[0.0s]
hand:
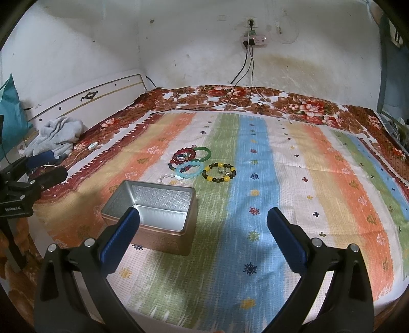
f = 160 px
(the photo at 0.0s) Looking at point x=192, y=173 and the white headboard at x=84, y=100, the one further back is the white headboard at x=84, y=100.
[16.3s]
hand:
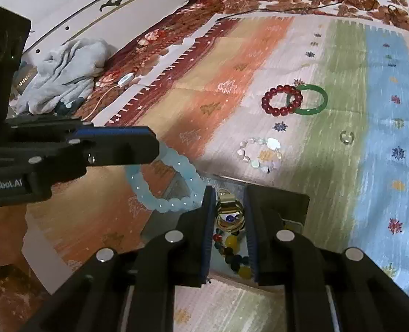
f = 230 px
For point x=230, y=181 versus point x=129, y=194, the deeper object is point x=129, y=194.
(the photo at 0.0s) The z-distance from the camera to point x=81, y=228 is 23.7 cm.
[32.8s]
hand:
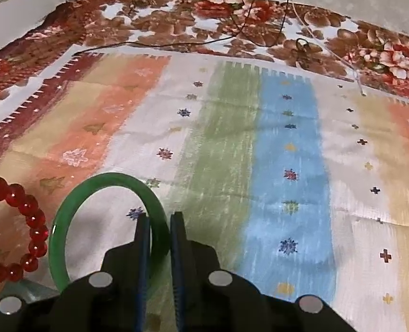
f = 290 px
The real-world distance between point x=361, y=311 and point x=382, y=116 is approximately 45.7 cm.
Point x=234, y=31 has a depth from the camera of 81.8 cm.
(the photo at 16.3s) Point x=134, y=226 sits 29.2 cm from the camera.
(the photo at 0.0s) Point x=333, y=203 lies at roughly 27.2 cm from the camera.
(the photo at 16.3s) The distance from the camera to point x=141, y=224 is 29.1 cm.
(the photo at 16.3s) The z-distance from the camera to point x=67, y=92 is 53.9 cm.
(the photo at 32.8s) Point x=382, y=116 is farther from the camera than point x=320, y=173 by 14.1 cm.
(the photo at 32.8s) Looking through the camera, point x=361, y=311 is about 26.5 cm away.
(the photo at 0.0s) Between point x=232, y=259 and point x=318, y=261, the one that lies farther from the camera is point x=232, y=259.
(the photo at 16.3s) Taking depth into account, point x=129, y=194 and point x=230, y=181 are 17.5 cm apart.
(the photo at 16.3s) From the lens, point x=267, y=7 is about 63.8 cm away.
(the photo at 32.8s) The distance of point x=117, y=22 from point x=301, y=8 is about 62.9 cm.
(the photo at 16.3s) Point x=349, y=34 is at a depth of 42.2 cm.
